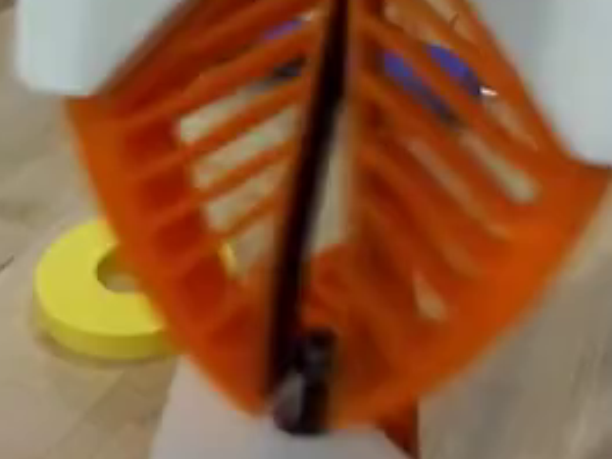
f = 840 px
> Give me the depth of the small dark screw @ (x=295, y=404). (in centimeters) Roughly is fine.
Around 16 centimeters.
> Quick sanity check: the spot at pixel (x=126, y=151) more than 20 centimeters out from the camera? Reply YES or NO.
NO.
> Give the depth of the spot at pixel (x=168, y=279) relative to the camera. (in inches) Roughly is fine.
Around 6 inches.
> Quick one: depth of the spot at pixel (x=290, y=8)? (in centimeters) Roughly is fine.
Around 15 centimeters.
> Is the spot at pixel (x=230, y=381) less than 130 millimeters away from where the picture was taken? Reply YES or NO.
NO.
